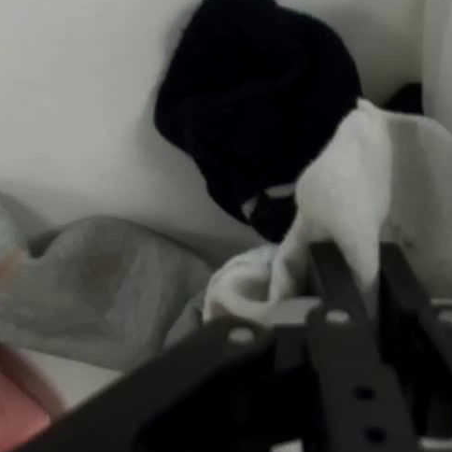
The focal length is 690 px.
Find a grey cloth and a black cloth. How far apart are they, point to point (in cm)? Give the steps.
Grey cloth: pixel (83, 291), depth ≈ 24.2 cm
Black cloth: pixel (257, 95), depth ≈ 21.8 cm
Gap in the image plane ≈ 8.9 cm
Depth gap = 24.2 - 21.8 = 2.4 cm
Distance = √(gap in the image plane² + depth gap²) = √(8.9² + 2.4²) = 9.2 cm
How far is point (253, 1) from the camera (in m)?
0.219
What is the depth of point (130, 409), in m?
0.100
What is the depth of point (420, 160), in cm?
16.5
